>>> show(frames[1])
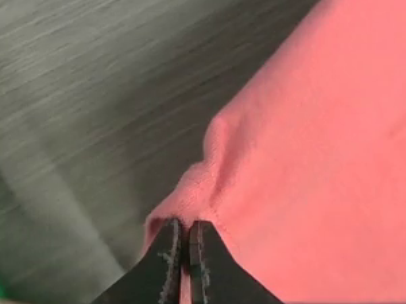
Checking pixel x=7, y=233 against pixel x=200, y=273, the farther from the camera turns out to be pixel x=7, y=233.
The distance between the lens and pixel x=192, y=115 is 11.3 inches.
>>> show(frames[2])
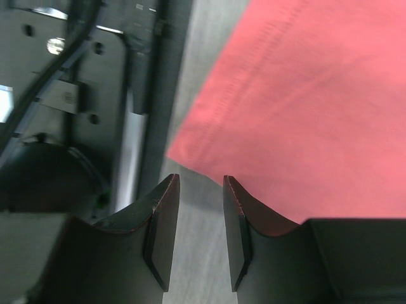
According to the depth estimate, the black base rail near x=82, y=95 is 5.8 inches from the camera.
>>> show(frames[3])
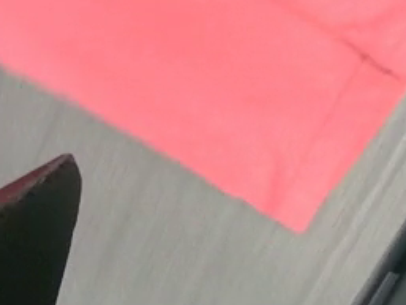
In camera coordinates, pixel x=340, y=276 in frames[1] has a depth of 11.5 inches.
